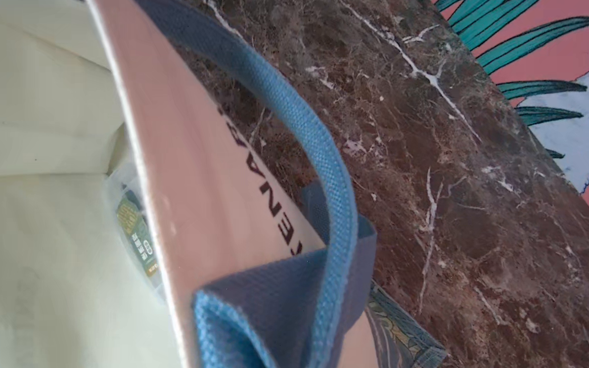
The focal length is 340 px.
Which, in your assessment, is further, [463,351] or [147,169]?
[463,351]

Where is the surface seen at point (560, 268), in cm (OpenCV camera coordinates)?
(30.4, 9.5, 43.5)

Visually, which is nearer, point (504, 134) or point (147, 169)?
point (147, 169)

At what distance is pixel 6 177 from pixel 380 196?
0.366 m

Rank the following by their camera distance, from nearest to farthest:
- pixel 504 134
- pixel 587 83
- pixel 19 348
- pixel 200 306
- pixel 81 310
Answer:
pixel 200 306 → pixel 19 348 → pixel 81 310 → pixel 587 83 → pixel 504 134

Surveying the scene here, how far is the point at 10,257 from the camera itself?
207mm

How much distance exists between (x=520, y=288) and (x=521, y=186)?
0.127 metres

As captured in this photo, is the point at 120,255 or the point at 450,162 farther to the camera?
the point at 450,162

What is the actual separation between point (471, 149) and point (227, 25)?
13.80 inches

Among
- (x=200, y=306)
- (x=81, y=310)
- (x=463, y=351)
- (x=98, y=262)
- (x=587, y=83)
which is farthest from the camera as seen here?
(x=587, y=83)

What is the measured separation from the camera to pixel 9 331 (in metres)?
0.181

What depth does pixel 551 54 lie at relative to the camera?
47.4cm

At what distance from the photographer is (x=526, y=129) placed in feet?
1.703

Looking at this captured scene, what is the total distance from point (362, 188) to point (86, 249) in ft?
0.979

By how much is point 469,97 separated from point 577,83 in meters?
0.106

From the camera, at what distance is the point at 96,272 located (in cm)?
24.3

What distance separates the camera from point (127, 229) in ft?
0.920

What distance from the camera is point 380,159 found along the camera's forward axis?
0.442 meters

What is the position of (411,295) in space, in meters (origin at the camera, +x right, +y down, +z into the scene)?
(0.122, 0.113, 0.372)

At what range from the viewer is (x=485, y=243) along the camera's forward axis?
424mm

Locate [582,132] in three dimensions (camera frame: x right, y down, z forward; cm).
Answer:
(33.1, -5.0, 46.6)

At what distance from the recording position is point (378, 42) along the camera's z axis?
528 millimetres

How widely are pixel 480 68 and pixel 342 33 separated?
0.199 m
